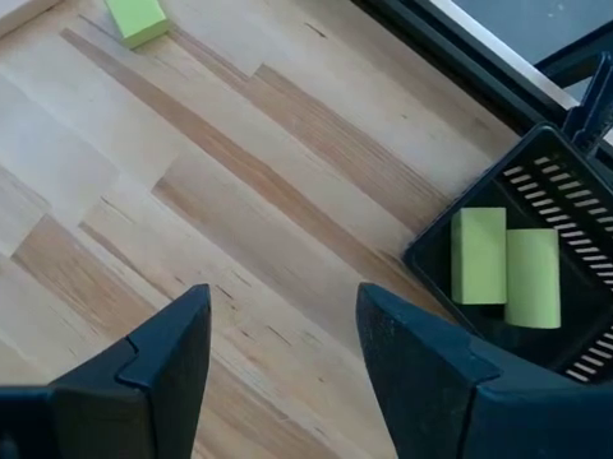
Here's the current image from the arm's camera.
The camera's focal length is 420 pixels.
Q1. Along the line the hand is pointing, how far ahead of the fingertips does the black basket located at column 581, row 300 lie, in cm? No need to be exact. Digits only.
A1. 15

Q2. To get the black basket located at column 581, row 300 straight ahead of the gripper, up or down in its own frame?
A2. down

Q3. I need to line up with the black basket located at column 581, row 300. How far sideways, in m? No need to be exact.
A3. right: 0.21

